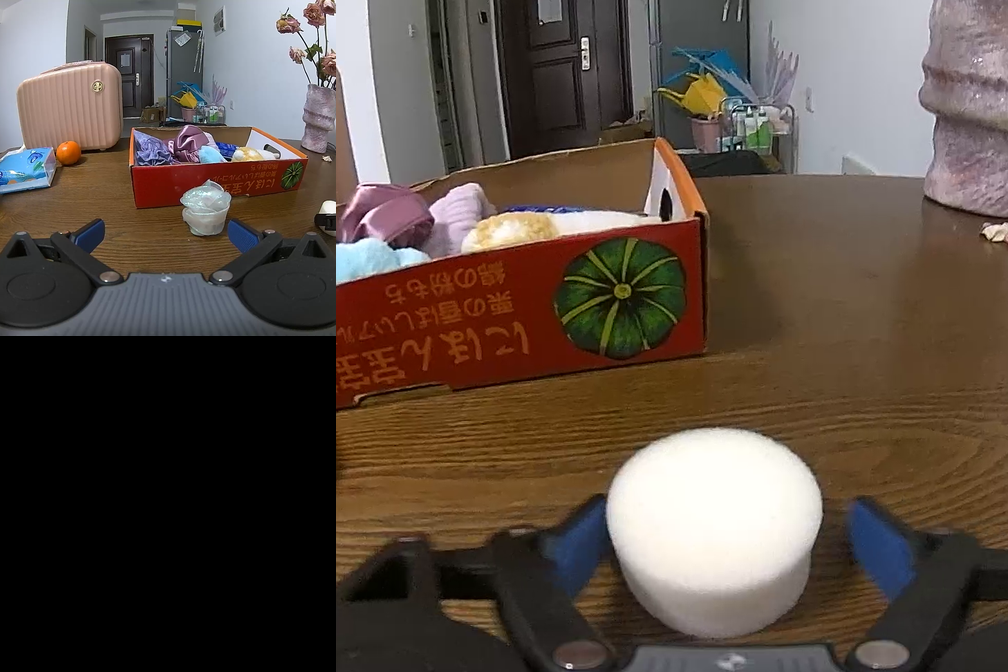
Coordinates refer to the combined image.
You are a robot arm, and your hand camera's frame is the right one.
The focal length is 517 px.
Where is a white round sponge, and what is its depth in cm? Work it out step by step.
Pixel: (715, 507)
Edge pixels: (609, 533), (818, 533)
Size in the image = 818 - 609 = 209 px
Actual size ≈ 5.1 cm
Depth = focal length * actual size / size in the image = 517 * 5.1 / 209 = 12.6 cm
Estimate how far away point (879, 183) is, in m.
0.532
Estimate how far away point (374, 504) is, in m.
0.170
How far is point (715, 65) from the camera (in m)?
2.130
